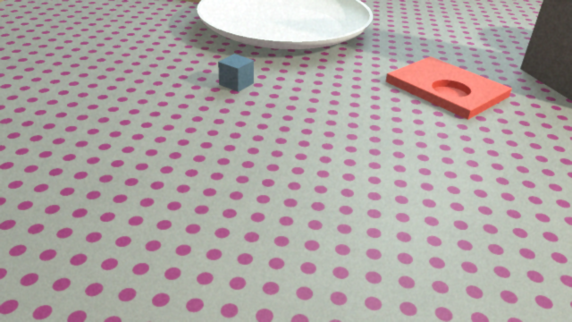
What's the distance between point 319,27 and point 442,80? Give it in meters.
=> 0.185 metres
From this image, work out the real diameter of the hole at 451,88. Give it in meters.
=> 0.036 metres
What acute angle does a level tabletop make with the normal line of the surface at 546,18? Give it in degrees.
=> 0 degrees
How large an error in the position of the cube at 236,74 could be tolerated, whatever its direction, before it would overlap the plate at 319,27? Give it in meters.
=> 0.046 metres
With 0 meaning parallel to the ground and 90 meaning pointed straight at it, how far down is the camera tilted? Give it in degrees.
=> 35 degrees
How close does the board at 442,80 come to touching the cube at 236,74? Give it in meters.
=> 0.130 metres
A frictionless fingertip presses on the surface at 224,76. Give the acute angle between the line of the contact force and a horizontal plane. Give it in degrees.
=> 0 degrees
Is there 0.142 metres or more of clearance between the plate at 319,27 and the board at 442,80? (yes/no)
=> no
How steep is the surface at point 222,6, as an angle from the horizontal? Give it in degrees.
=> 28 degrees
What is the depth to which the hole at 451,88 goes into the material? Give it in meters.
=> 0.007 metres
